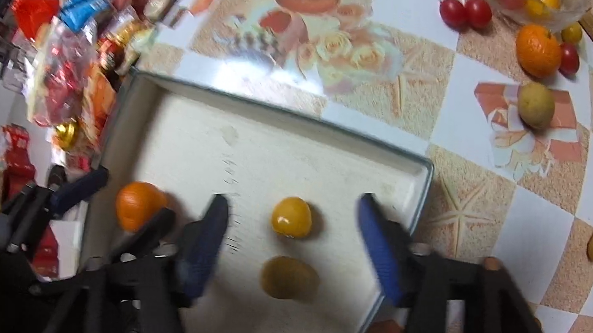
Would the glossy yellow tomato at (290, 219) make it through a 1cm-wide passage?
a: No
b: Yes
a

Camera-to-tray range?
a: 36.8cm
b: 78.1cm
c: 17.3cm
c

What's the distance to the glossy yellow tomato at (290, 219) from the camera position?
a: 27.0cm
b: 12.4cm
b

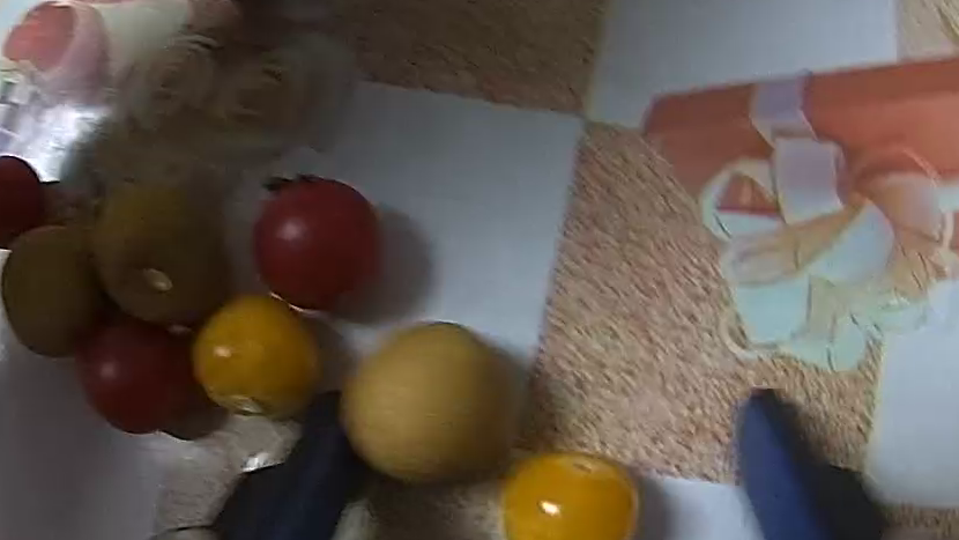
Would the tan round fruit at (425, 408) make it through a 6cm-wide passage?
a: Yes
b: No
a

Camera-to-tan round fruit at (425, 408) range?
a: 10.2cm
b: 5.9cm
a

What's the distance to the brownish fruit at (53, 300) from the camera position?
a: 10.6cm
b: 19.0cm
a

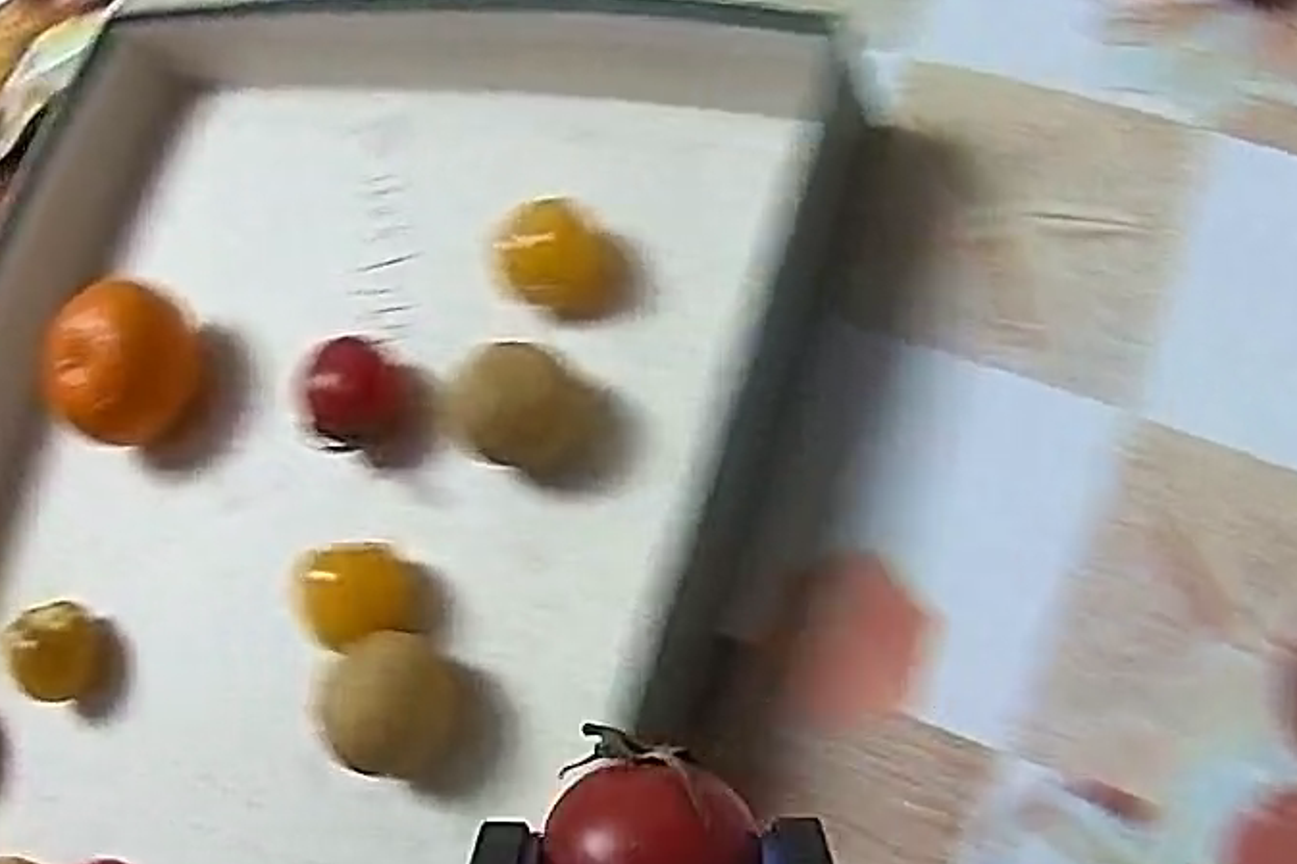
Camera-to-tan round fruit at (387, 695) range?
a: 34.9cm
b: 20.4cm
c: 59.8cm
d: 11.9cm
b

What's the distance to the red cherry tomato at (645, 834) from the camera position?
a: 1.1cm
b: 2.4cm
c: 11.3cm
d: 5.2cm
c

